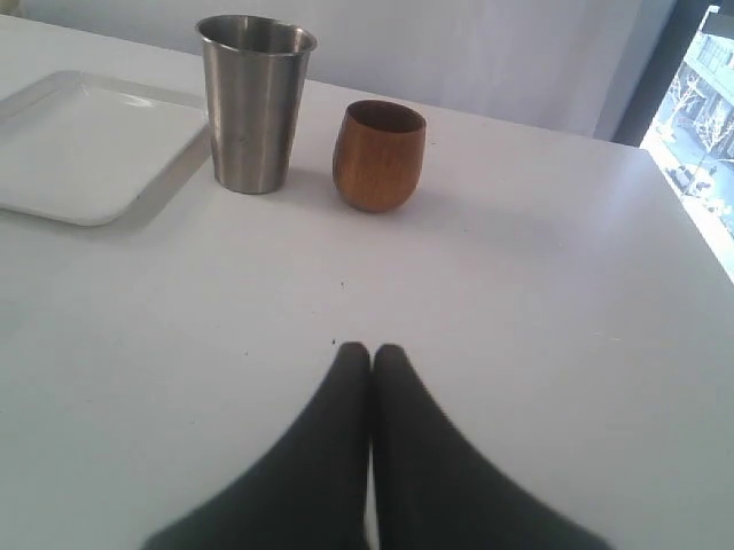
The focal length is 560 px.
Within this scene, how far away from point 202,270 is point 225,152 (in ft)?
0.382

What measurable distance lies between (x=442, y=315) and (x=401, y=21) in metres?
0.459

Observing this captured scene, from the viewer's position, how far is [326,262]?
42.6cm

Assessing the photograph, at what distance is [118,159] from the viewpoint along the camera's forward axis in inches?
19.64

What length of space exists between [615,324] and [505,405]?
13.5cm

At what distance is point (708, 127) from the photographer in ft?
6.579

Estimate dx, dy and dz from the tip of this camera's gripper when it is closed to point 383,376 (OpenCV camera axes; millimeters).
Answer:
(2, -11, -18)

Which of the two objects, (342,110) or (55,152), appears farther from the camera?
(342,110)

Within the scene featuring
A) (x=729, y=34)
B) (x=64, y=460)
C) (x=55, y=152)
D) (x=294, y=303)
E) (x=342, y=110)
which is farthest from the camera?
(x=729, y=34)

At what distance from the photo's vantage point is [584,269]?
0.475m

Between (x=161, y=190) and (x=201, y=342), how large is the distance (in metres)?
0.182

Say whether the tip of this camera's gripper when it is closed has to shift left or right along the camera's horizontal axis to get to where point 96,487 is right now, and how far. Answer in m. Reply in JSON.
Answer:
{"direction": "left", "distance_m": 0.124}

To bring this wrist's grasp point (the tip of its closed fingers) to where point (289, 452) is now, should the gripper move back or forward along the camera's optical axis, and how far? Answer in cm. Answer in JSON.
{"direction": "back", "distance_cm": 4.3}

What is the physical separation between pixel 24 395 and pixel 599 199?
527mm

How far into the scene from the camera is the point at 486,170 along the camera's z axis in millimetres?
607

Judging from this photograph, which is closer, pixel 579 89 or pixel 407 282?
pixel 407 282

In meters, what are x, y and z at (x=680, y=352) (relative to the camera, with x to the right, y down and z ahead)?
(0.224, 0.073, 0.405)

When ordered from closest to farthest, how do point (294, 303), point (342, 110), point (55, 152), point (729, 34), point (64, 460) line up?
point (64, 460), point (294, 303), point (55, 152), point (342, 110), point (729, 34)

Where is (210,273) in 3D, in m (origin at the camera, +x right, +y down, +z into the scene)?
(-0.108, 0.016, 0.395)

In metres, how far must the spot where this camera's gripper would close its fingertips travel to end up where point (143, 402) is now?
0.220

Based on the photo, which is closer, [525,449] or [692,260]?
[525,449]

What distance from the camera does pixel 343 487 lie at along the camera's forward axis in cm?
6.8

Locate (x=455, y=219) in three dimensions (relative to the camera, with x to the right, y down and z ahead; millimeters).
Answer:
(82, -28, 510)

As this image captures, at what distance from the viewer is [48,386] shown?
0.300m

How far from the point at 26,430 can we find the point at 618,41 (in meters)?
0.716

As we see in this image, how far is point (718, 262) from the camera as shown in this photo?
0.520 meters

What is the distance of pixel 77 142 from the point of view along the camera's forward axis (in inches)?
20.17
